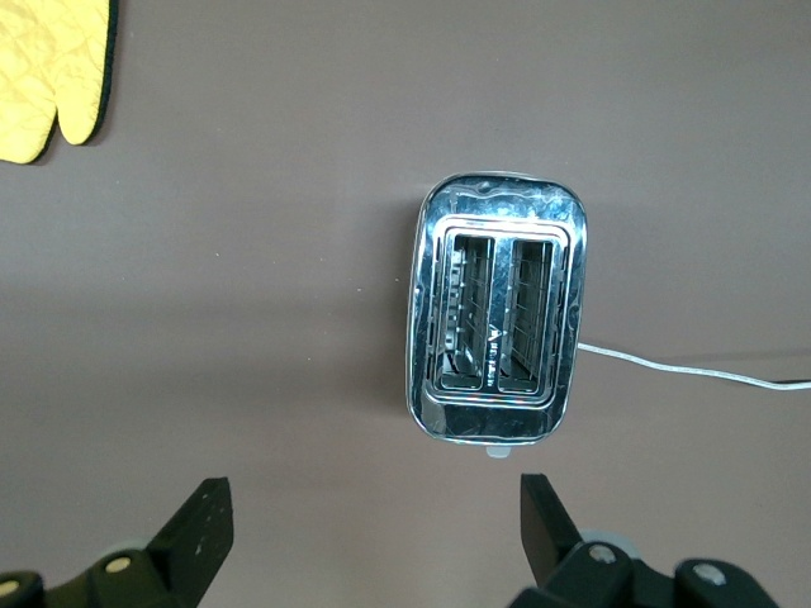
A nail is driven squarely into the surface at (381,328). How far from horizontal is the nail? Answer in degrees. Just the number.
90
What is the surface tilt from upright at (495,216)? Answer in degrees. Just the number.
87
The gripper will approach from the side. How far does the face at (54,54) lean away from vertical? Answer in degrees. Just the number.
88
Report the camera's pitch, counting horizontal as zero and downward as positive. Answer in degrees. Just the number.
83
